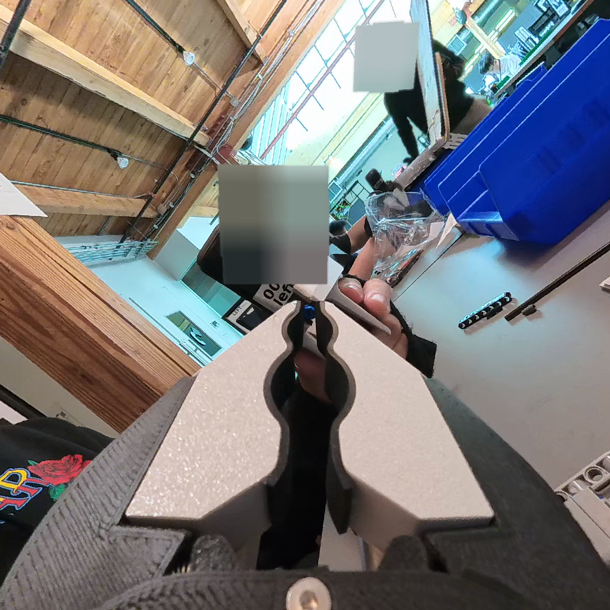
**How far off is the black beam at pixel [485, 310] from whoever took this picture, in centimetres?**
It's about 35.1 cm away.

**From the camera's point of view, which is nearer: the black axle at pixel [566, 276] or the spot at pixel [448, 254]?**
It looks like the black axle at pixel [566, 276] is nearer.

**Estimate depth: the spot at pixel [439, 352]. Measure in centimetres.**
Roughly 37.6 cm.

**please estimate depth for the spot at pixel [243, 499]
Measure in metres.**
The depth is 0.064 m.

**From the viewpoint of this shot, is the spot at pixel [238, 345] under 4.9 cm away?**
No

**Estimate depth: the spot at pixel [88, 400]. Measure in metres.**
Roughly 0.824 m.

